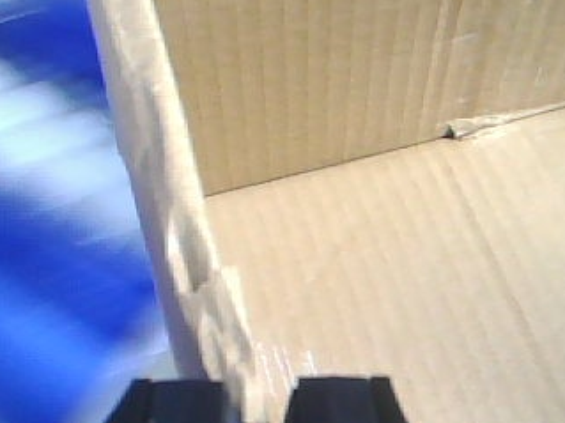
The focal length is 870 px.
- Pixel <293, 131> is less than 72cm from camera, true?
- yes
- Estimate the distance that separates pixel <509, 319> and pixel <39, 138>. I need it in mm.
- Somewhere around 201mm.
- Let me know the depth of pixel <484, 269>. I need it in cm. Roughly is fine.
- Approximately 32cm.
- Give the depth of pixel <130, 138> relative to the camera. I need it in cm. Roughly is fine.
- Looks like 13cm.
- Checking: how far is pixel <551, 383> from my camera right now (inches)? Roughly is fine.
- Roughly 12in.
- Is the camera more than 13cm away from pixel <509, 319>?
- yes
